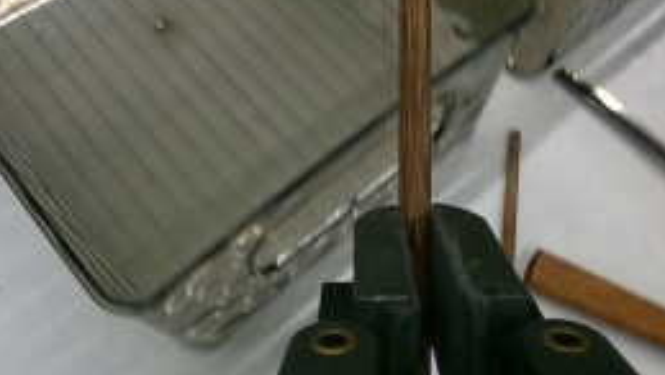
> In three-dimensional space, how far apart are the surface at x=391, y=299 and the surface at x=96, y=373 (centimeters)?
16.5 centimeters
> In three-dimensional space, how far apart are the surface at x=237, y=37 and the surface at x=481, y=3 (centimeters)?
11.7 centimeters
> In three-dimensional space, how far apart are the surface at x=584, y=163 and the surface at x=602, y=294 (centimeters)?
6.2 centimeters
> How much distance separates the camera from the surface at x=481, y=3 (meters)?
0.189 meters
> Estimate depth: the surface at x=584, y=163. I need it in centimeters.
23.5 centimeters
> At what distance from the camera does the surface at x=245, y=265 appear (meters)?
0.163 meters
